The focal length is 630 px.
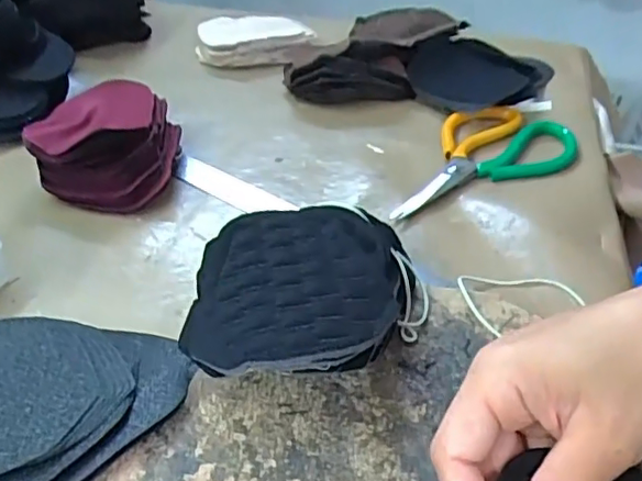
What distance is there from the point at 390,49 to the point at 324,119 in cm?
9.5

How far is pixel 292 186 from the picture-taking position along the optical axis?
47.0 centimetres

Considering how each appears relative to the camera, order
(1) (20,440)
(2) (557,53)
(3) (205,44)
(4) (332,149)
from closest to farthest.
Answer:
(1) (20,440), (4) (332,149), (3) (205,44), (2) (557,53)

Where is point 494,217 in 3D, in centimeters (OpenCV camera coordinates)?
(12.2, -1.6, 44.4)

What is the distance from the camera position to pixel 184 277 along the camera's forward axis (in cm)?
38.7

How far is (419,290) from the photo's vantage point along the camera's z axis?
1.178ft

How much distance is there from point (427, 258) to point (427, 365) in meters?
0.10

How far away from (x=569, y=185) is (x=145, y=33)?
418 mm

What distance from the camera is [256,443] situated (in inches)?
11.07

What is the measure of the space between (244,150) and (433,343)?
0.782 ft

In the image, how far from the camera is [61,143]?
0.42 meters

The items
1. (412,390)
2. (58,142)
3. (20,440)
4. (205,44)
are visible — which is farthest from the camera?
(205,44)

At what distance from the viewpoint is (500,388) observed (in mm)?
234

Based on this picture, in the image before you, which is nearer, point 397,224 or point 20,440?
point 20,440

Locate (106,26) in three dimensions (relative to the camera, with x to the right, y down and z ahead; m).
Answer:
(-0.200, -0.199, 0.586)

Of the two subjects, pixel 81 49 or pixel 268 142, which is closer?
pixel 268 142

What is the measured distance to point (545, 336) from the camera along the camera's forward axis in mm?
243

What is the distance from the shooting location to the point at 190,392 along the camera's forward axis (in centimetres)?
29.9

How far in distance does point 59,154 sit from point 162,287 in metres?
0.12

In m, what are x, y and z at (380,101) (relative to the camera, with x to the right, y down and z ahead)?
(0.053, -0.122, 0.552)

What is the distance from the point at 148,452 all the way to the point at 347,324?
0.10 m

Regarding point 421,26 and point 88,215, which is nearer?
point 88,215

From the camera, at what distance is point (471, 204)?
45.3 cm
